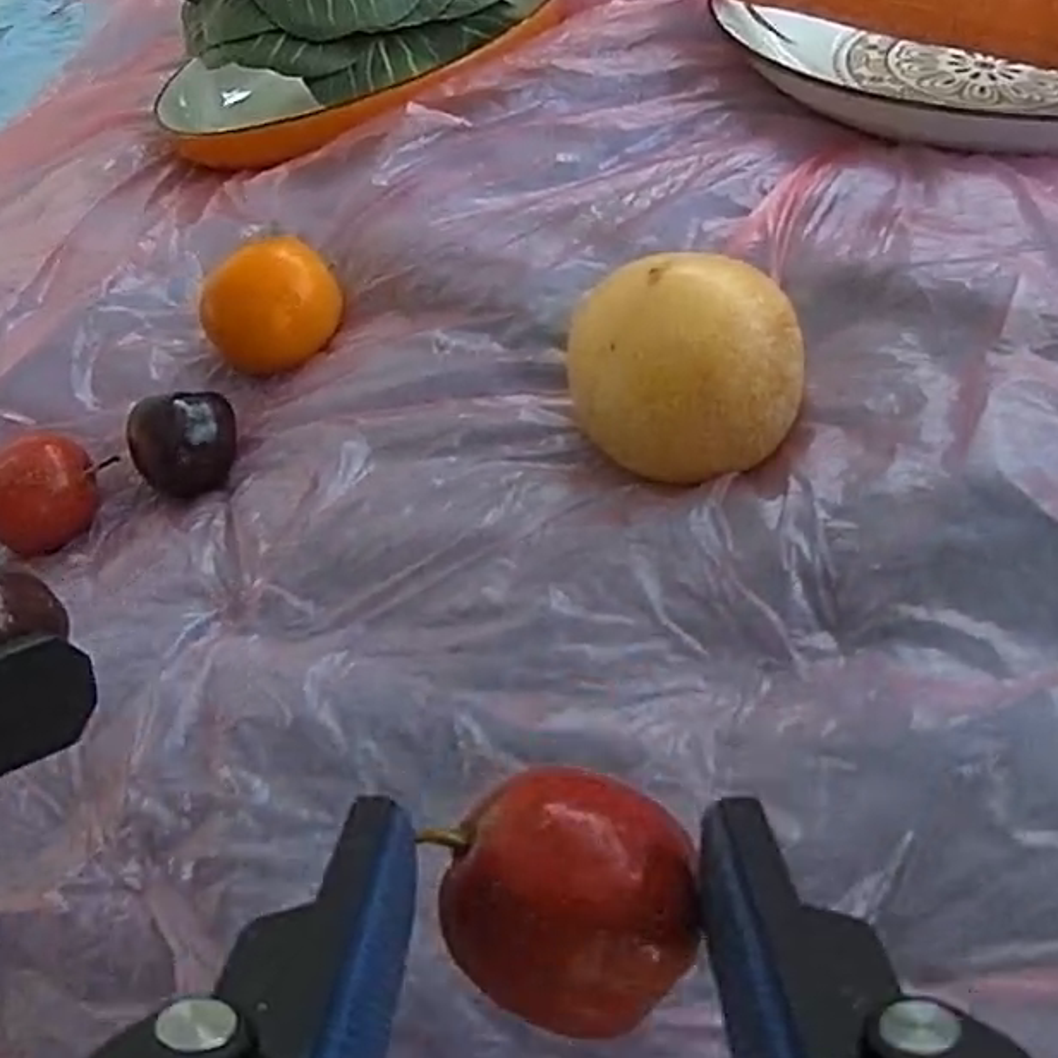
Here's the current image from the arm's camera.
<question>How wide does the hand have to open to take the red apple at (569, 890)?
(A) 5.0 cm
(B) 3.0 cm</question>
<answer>B</answer>
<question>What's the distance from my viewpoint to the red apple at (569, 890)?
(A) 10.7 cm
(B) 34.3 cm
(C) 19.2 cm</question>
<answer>A</answer>
